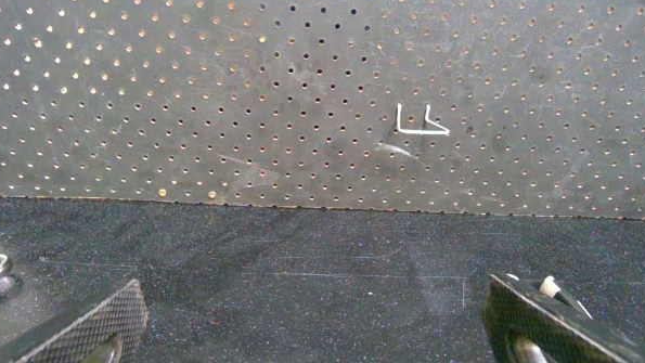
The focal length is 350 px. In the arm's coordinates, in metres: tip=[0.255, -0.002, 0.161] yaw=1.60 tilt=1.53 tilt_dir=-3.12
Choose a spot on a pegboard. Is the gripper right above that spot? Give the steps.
Pegboard: pixel (190, 87)
Spot straight below the gripper: below the image
Offset right in the image ≈ -0.118 m
Offset up in the image ≈ 0.244 m
Image right, in the arm's axes = (cos(yaw), sin(yaw)) = (cos(1.60), sin(1.60)) = (-0.029, 1.000)
Image up, in the arm's axes = (-sin(yaw), cos(yaw)) = (-1.000, -0.029)
Move = offset right × image right + offset up × image up = -0.118 × (-0.029, 1.000) + 0.244 × (-1.000, -0.029) = (-0.241, -0.125) m
Target = tip + move = (0.255, -0.002) + (-0.241, -0.125) = (0.014, -0.127) m
Length of the move = √((-0.241)² + (-0.125)²) = 0.271 m
Lined up (within 0.02 m)? 0.271 ≥ 0.02, so no
